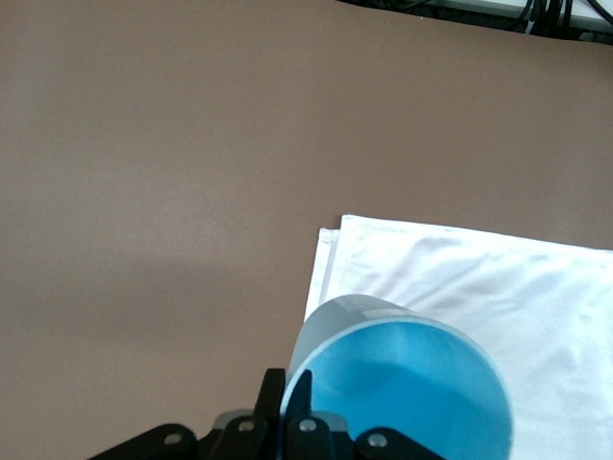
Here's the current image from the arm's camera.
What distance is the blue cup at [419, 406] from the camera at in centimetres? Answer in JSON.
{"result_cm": 18.1}
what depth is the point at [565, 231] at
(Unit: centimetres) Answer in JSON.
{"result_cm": 37.6}
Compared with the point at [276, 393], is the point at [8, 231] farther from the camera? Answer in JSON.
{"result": true}
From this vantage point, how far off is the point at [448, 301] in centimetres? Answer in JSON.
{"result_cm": 37.2}
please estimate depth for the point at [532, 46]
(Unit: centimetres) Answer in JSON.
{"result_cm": 38.6}
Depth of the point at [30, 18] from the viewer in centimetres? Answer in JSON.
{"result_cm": 39.1}
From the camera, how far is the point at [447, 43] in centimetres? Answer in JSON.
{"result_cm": 38.7}
